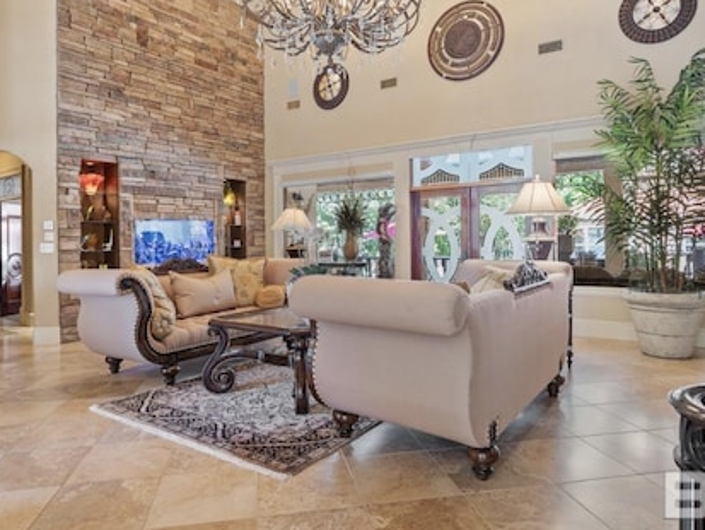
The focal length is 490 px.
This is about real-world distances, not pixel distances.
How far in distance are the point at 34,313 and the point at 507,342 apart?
5.19 m

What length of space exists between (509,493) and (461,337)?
2.40 ft

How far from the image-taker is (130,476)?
2353mm

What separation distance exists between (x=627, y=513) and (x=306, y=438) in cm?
156

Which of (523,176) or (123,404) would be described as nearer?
(123,404)

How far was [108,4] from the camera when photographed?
574cm

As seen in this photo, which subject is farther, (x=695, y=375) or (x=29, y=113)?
(x=29, y=113)

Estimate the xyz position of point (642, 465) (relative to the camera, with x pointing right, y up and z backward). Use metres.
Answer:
(1.44, -0.99, -2.52)

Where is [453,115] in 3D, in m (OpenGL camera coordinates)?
(1.33, 2.00, -6.48)

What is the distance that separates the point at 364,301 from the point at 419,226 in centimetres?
477

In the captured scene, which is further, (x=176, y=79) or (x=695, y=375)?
(x=176, y=79)

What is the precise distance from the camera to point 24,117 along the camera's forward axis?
207 inches

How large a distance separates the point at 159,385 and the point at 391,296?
8.19 feet

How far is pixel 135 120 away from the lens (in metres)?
6.16

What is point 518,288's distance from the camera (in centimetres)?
264

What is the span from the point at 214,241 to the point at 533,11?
17.4 feet

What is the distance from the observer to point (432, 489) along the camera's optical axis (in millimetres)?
2245

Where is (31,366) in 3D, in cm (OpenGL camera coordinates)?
(-299, -94, -442)

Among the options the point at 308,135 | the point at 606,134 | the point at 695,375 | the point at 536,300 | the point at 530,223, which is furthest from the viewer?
the point at 308,135

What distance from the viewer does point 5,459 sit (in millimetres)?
2516

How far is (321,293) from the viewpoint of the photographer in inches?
95.2

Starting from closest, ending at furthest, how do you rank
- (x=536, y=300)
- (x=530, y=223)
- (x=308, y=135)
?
(x=536, y=300) < (x=530, y=223) < (x=308, y=135)

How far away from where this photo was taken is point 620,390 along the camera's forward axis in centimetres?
374
